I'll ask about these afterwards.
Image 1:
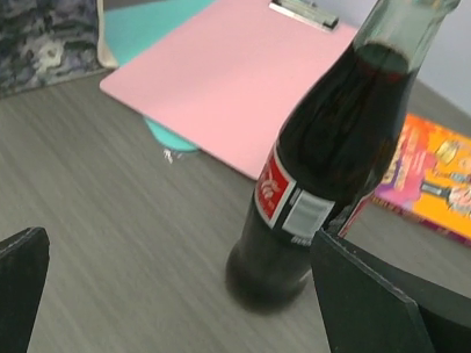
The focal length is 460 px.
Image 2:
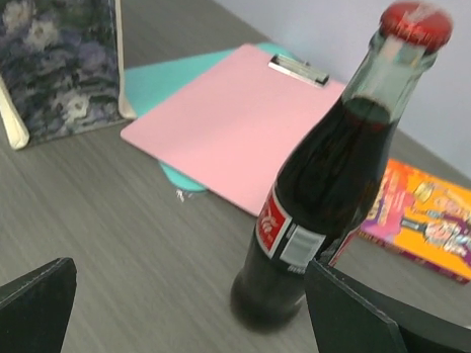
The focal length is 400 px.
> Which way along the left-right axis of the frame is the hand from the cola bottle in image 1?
left
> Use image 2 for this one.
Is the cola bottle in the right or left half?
right
